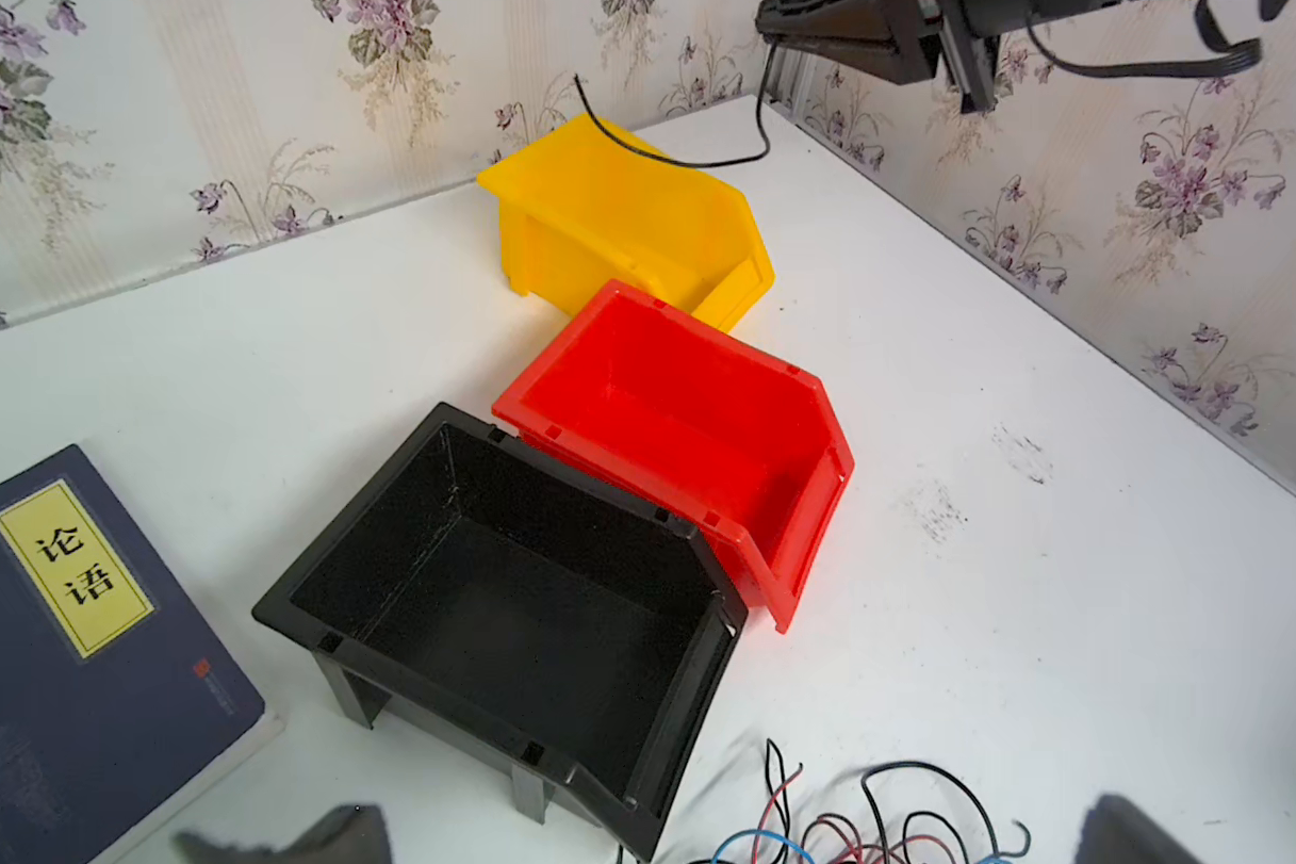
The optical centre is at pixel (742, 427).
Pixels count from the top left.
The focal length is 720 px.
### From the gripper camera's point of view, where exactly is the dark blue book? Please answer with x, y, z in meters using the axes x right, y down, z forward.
-0.306, 0.104, 0.301

